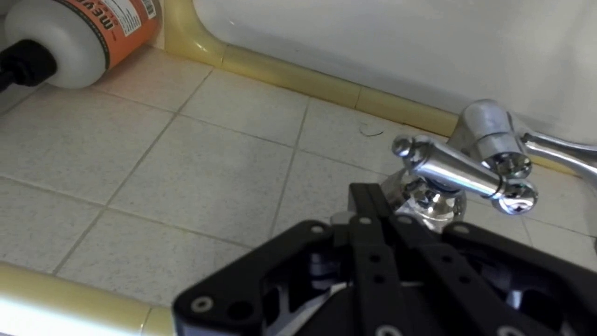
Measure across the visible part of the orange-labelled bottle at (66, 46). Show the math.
Real size ≈ 10.1 cm
Opposite edges: (7, 46), (141, 46)
Apparent size = 141 − 7 = 134 px
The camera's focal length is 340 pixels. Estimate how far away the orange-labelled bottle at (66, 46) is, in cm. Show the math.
Depth = focal length × real size ÷ apparent size = 340 × 10.1 ÷ 134 = 25.6 cm
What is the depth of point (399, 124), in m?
0.38
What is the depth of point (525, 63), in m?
0.36
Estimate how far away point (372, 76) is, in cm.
37.6
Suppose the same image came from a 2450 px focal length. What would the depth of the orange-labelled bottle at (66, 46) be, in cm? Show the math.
Depth = focal length × real size ÷ apparent size = 2450 × 10.1 ÷ 134 = 184.7 cm
